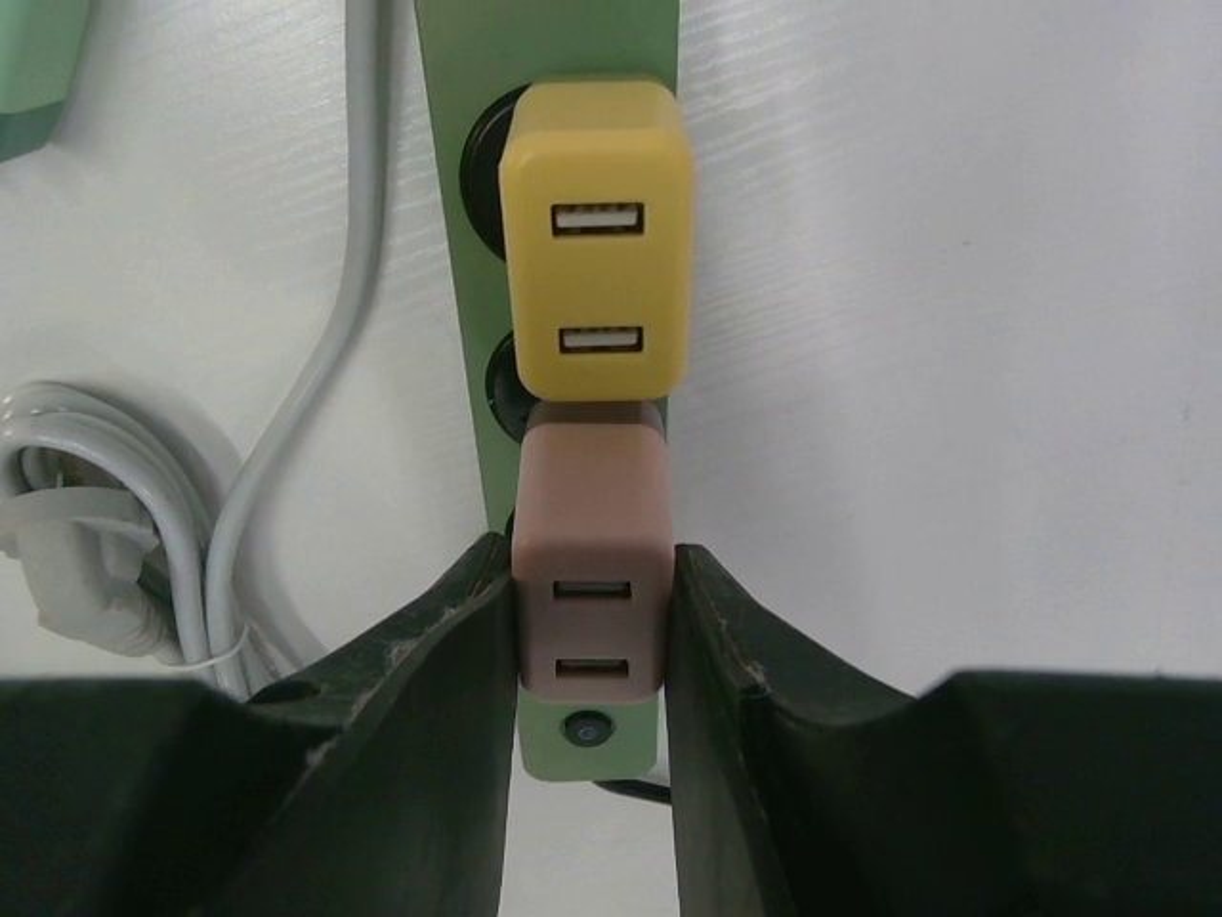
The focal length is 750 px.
**Out of the teal plug seen at x=31, y=37 and the yellow plug seen at x=596, y=163, which one is the farther away?
(A) the teal plug
(B) the yellow plug**
A

**Measure the yellow plug seen at x=596, y=163 for me, longest side.
(A) 5cm
(B) 8cm**
A

**From the camera, how far is the green power strip seen at x=485, y=48?
(A) 13cm
(B) 27cm
(C) 59cm**
A

**Determine whether the yellow plug seen at x=596, y=163 is narrower than 1cm.
(A) No
(B) Yes**
A

